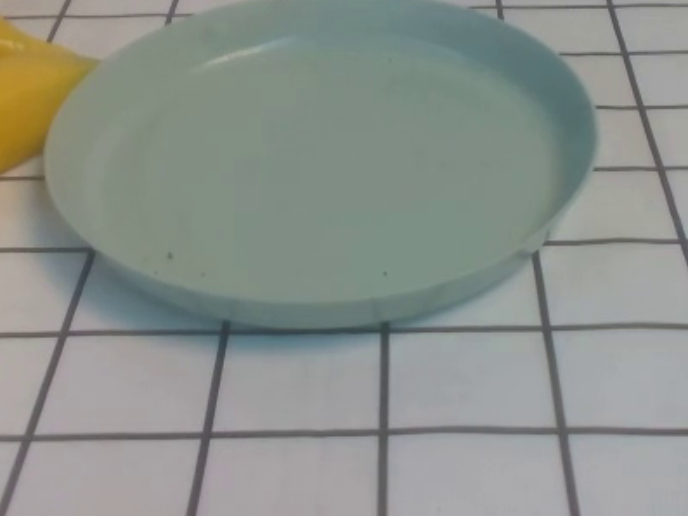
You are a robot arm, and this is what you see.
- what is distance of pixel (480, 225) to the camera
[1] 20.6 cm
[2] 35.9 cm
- [2]
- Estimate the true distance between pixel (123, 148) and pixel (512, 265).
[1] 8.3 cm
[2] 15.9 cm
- [2]
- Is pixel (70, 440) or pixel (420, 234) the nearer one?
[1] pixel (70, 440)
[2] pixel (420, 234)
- [1]
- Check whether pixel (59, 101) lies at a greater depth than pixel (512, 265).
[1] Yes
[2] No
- [1]
